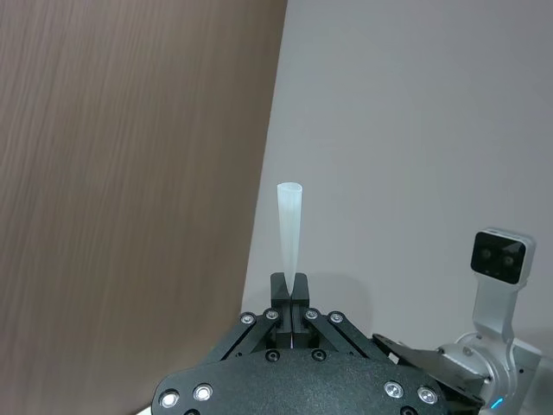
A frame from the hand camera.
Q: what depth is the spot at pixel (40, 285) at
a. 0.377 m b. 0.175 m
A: a
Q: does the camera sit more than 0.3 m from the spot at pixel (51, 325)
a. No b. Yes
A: b
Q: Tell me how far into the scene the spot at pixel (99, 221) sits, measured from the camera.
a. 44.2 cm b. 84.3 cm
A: a
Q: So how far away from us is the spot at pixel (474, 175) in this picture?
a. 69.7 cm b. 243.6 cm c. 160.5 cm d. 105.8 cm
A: a
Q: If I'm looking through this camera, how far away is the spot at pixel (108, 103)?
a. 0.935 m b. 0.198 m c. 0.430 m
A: c
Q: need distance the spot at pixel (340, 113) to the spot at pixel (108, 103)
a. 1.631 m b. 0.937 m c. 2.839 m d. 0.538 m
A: d
